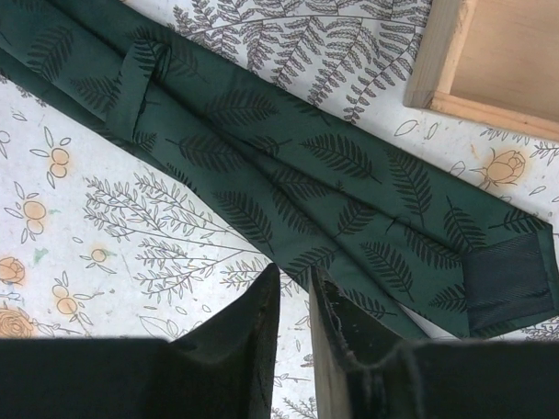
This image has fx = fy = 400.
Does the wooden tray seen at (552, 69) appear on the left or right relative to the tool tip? right
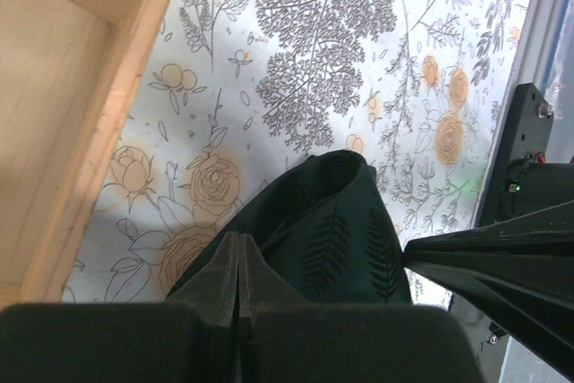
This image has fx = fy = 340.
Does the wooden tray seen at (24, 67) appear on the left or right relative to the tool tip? left
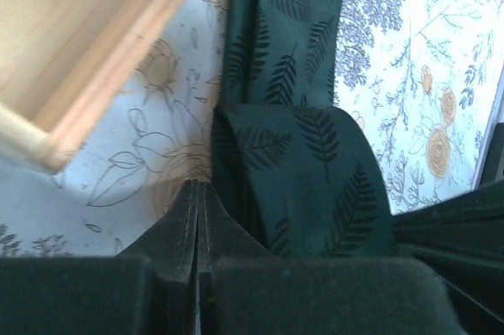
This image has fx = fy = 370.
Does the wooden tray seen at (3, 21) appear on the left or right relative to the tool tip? left
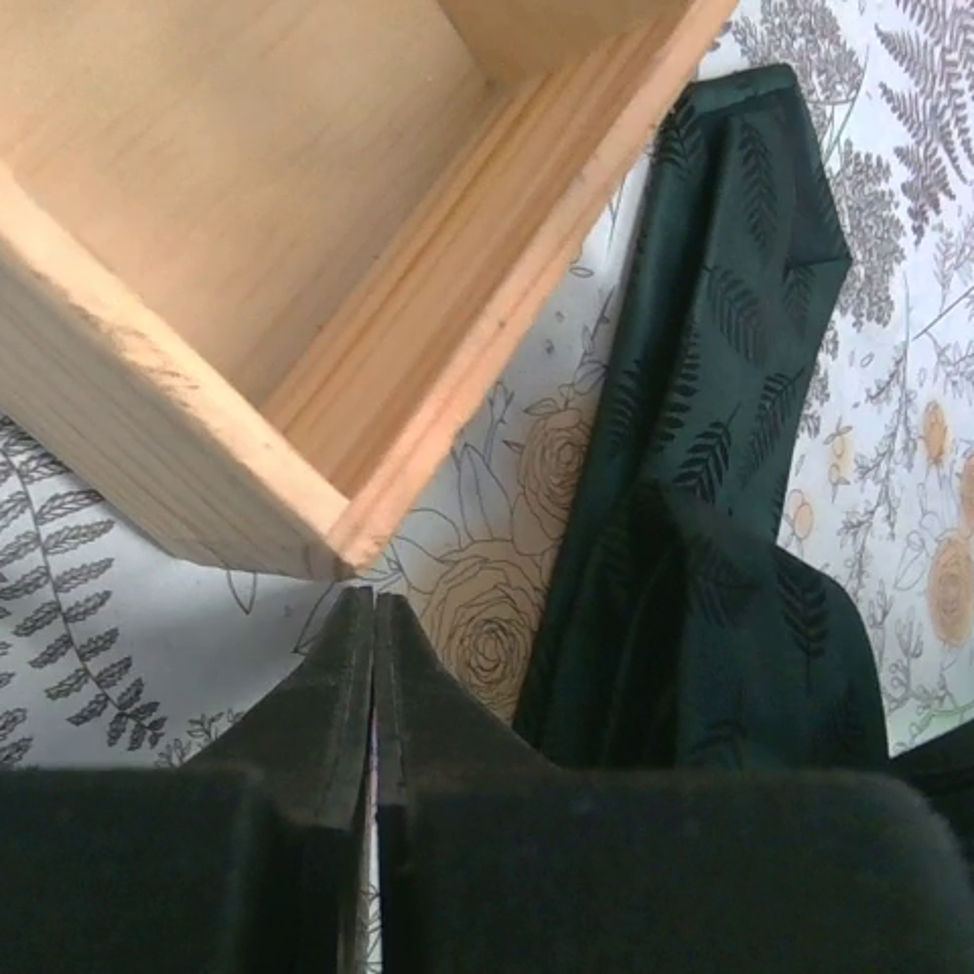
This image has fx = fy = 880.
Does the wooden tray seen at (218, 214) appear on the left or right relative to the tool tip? left
